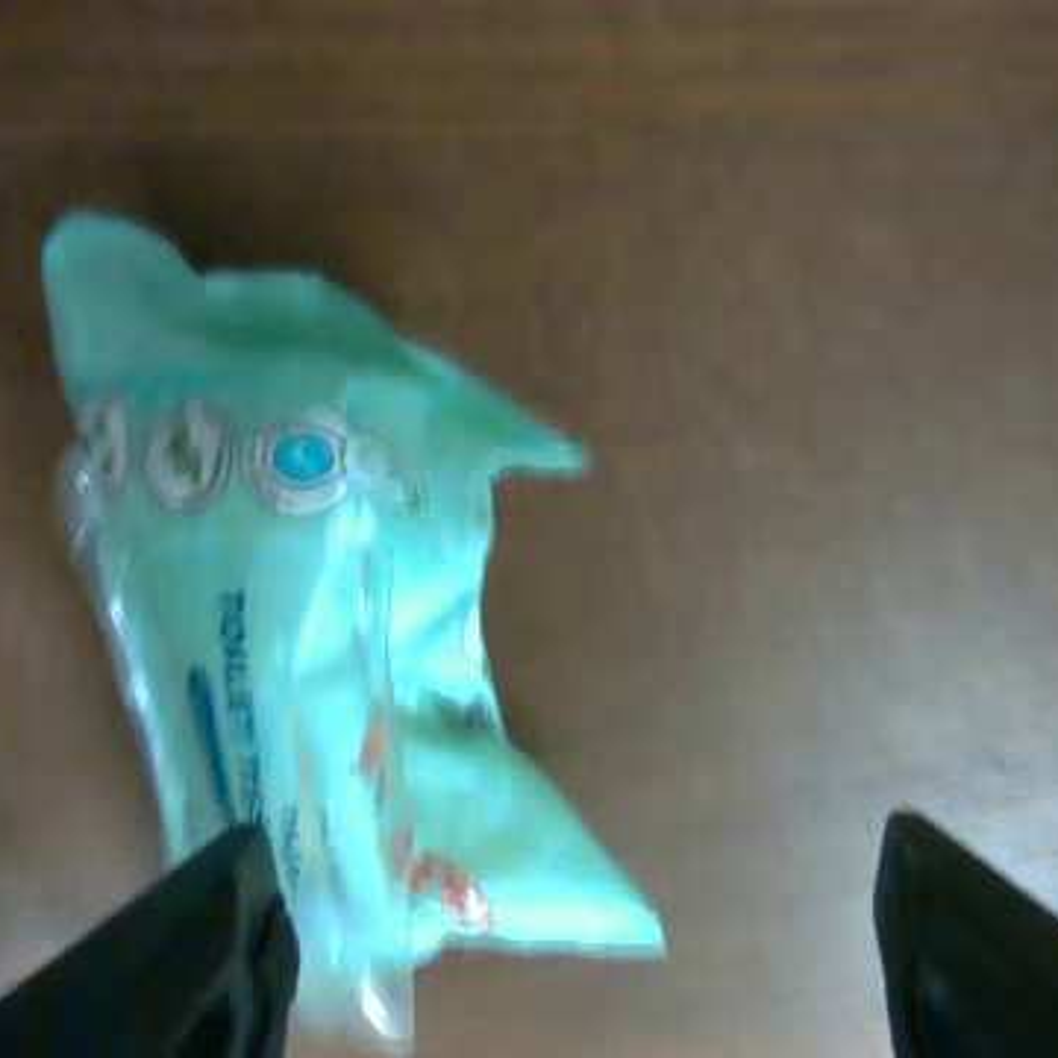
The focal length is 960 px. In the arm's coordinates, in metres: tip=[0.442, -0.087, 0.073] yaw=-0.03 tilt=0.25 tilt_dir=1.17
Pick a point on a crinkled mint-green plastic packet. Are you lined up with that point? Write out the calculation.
Crinkled mint-green plastic packet: pixel (318, 648)
Where the gripper would land: (540, 627)
Offset right in the image ≈ -0.029 m
Offset up in the image ≈ 0.014 m (as if seen from straight overhead; perspective puts the point's pixel below the landing spot)
Image right, in the arm's axes = (cos(yaw), sin(yaw)) = (cos(-0.03), sin(-0.03)) = (1.000, -0.030)
Image up, in the arm's axes = (-sin(yaw), cos(yaw)) = (0.030, 1.000)
Move = offset right × image right + offset up × image up = -0.029 × (1.000, -0.030) + 0.014 × (0.030, 1.000) = (-0.029, 0.015) m
Target = tip + move = (0.442, -0.087) + (-0.029, 0.015) = (0.413, -0.072) m
Distance to move = √((-0.029)² + 0.015²) = 0.033 m
Lined up (within 0.02 m)? 0.033 ≥ 0.02, so no
